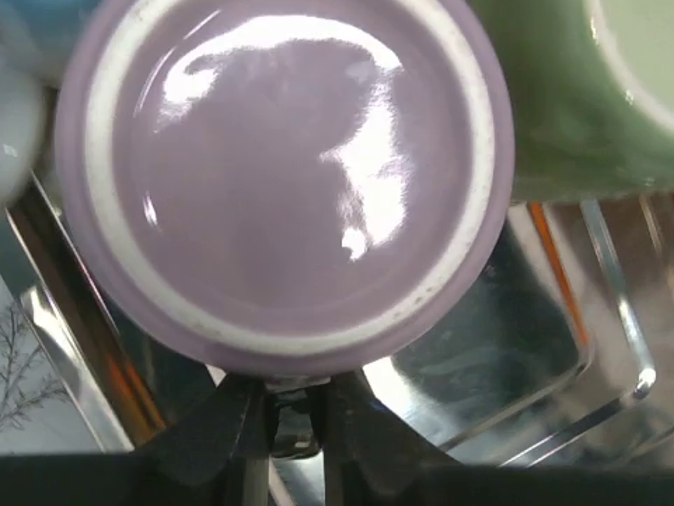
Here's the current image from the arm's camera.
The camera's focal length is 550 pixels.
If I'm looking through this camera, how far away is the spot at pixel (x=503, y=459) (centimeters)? 21.1 cm
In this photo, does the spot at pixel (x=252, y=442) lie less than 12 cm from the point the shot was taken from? yes
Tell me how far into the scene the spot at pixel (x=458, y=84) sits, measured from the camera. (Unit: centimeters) 10.3 cm
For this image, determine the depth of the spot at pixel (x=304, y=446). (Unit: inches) 5.2 in
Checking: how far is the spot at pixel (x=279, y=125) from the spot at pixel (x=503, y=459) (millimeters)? 168 mm
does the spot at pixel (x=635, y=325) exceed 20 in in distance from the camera no
